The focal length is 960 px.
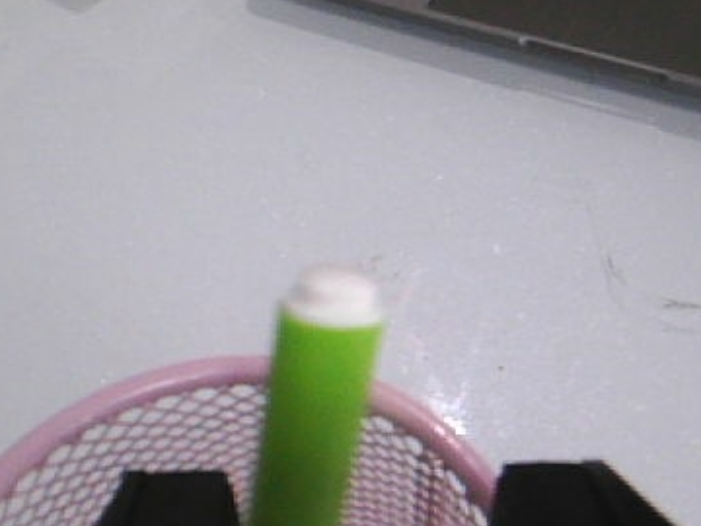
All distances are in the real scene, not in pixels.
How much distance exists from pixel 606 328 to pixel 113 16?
0.241 m

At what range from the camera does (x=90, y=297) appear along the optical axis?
29.9 cm

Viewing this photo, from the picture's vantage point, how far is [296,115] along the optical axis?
0.351 meters

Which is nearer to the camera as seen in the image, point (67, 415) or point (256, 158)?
point (67, 415)

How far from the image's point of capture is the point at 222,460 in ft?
0.550

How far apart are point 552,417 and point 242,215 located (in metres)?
0.122

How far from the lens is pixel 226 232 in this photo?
314 mm

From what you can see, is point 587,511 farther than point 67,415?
No

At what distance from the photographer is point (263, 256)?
0.307 meters

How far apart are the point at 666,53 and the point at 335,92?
0.393 feet

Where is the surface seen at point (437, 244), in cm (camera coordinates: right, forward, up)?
(2.8, 30.6, 0.6)

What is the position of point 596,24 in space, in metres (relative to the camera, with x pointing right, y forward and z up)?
(0.092, 0.362, 0.089)

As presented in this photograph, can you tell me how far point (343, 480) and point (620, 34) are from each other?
280mm

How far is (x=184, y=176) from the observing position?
1.094 ft

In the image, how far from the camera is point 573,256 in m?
0.300

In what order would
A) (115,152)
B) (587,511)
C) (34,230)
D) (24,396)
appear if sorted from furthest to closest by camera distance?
(115,152)
(34,230)
(24,396)
(587,511)

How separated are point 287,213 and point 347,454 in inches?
8.05

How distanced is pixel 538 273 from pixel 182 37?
0.594ft

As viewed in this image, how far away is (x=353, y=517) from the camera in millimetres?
187

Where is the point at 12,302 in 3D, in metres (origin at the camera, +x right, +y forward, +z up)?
(-0.105, 0.299, -0.012)

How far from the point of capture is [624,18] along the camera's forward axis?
36.3 cm

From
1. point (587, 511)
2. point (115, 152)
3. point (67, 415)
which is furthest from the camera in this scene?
point (115, 152)

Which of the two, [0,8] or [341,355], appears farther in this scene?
[0,8]
